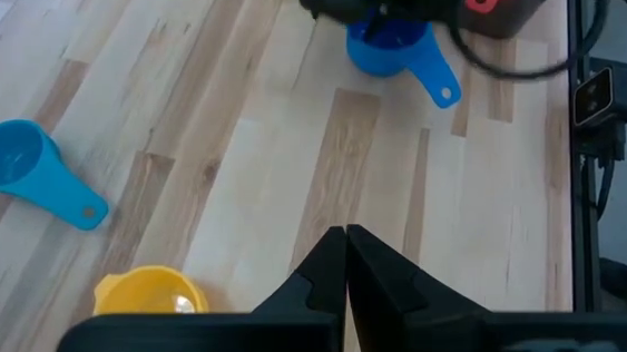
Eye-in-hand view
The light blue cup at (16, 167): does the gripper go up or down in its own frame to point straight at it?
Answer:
down
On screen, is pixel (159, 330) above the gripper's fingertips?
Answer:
no
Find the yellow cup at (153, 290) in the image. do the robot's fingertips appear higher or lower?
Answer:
higher
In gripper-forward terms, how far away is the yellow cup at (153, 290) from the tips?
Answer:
14.0 centimetres
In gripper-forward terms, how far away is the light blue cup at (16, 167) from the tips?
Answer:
22.4 centimetres
